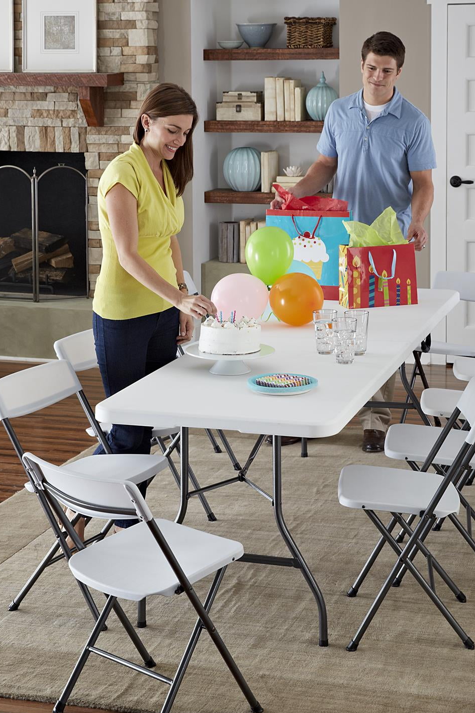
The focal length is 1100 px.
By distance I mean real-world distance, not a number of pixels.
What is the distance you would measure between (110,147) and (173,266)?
3.35 meters

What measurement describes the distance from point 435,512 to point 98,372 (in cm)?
390

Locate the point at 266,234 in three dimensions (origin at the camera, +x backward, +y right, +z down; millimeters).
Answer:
(-3975, 106, -441)

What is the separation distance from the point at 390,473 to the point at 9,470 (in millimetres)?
2188

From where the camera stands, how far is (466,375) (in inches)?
173

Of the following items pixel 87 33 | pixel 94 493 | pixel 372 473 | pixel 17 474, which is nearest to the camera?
pixel 94 493

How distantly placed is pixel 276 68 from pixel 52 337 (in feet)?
7.63

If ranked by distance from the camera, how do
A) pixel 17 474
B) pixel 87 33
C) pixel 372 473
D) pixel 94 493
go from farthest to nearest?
pixel 87 33, pixel 17 474, pixel 372 473, pixel 94 493

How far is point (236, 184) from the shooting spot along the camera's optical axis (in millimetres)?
7265

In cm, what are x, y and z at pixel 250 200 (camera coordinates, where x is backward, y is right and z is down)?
(-717, 9, -102)

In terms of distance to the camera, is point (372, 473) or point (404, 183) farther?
point (404, 183)

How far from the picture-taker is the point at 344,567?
379 cm

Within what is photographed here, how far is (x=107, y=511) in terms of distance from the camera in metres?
2.80

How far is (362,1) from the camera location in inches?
259

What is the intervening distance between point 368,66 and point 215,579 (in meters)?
2.57

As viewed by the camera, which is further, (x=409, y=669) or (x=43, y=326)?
(x=43, y=326)

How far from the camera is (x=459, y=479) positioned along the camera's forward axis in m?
3.69

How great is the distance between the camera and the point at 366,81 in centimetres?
481

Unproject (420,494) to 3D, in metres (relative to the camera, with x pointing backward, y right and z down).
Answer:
(-3.25, 0.54, 0.41)

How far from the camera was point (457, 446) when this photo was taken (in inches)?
142

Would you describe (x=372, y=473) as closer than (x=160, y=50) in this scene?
Yes

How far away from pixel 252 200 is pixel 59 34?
1596 millimetres

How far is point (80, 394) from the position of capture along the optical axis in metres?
3.70
